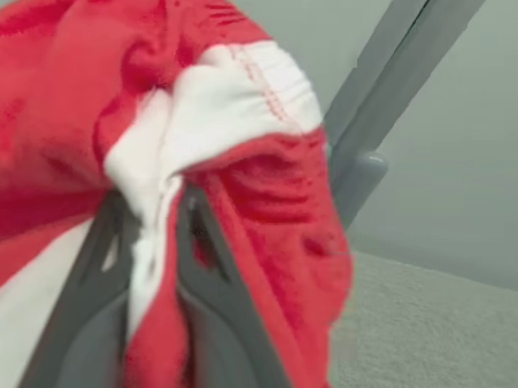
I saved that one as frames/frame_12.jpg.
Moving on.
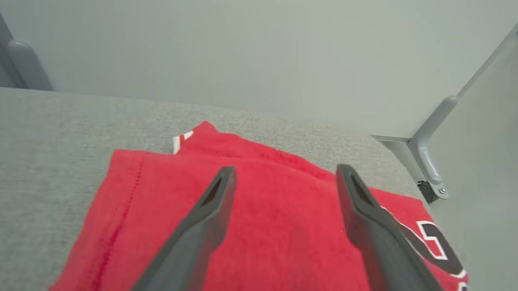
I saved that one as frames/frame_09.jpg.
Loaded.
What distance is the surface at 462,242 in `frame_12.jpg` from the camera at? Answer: Around 74.5 cm
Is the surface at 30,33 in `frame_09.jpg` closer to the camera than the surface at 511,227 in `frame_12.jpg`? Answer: Yes
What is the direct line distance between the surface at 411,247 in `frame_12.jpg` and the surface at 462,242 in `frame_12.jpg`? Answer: Around 5.7 cm
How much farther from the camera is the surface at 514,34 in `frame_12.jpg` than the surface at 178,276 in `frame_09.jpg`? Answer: 48.6 cm
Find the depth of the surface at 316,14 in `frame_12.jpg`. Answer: Around 52.2 cm
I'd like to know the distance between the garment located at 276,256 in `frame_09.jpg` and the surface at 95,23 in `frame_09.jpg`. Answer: Around 50.9 cm
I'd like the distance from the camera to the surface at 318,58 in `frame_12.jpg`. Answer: Around 55.3 cm
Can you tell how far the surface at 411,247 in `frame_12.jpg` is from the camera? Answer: Around 74.9 cm
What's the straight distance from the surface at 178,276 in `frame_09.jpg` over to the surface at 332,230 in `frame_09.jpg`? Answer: Around 9.9 cm
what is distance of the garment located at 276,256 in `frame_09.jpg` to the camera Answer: Around 12.5 cm
